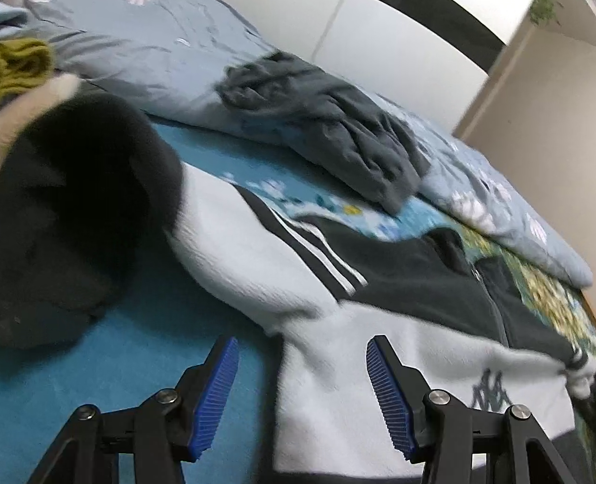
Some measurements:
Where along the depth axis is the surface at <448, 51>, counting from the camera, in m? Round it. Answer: 1.30
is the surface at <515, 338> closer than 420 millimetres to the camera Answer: Yes.
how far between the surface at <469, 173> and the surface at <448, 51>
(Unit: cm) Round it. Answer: 135
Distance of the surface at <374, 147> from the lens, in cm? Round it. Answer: 35
